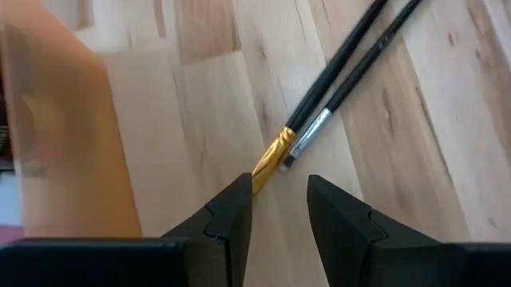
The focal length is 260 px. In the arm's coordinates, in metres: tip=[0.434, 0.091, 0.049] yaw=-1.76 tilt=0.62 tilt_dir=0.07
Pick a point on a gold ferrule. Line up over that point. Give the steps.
Gold ferrule: at (272, 159)
Where the gripper would land: (286, 195)
Error right in the image ≈ -0.007 m
Error up in the image ≈ 0.019 m
Image right, in the arm's axes = (cos(yaw), sin(yaw)) = (cos(-1.76), sin(-1.76)) = (-0.188, -0.982)
Image up, in the arm's axes = (-sin(yaw), cos(yaw)) = (0.982, -0.188)
Move = error right * image right + error up * image up = -0.007 * (-0.188, -0.982) + 0.019 * (0.982, -0.188) = (0.020, 0.003) m
New position = tip + move = (0.434, 0.091) + (0.020, 0.003) = (0.454, 0.094) m
Distance to move = sqrt(0.020^2 + 0.003^2) = 0.02022 m
Lined up before the move (within 0.02 m)? 0.02022 >= 0.02, so no
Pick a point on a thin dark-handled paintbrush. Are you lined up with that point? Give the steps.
Thin dark-handled paintbrush: at (348, 84)
Where the gripper would land: (286, 195)
Error right in the image ≈ 0.035 m
Error up in the image ≈ 0.058 m
Image right, in the arm's axes = (cos(yaw), sin(yaw)) = (cos(-1.76), sin(-1.76)) = (-0.188, -0.982)
Image up, in the arm's axes = (-sin(yaw), cos(yaw)) = (0.982, -0.188)
Move = error right * image right + error up * image up = 0.035 * (-0.188, -0.982) + 0.058 * (0.982, -0.188) = (0.050, -0.045) m
New position = tip + move = (0.434, 0.091) + (0.050, -0.045) = (0.484, 0.046) m
Distance to move = sqrt(0.050^2 + (-0.045)^2) = 0.067 m
Lined up (within 0.02 m)? 0.067 >= 0.02, so no
